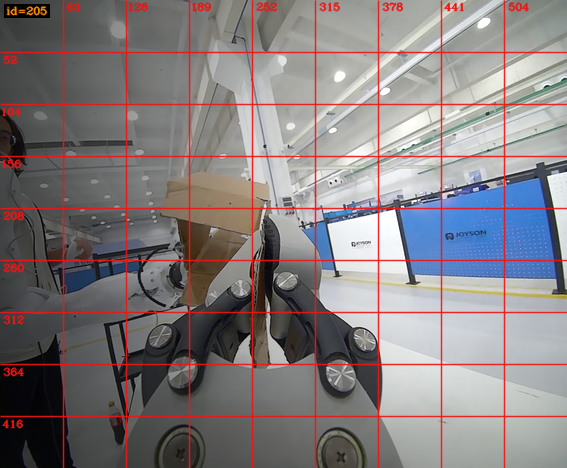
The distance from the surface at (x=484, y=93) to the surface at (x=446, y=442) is 5.46 meters.
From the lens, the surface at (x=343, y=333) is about 0.08 meters away.
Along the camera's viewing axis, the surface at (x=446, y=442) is 0.25 meters out.
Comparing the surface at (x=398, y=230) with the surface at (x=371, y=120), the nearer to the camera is the surface at (x=398, y=230).
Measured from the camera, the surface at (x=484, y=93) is 3.44 meters away.
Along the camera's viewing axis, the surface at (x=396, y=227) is 3.02 meters out.
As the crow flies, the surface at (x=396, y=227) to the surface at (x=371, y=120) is 3.14 meters.
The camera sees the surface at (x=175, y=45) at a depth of 2.93 meters.
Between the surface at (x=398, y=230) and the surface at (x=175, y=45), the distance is 4.19 meters.
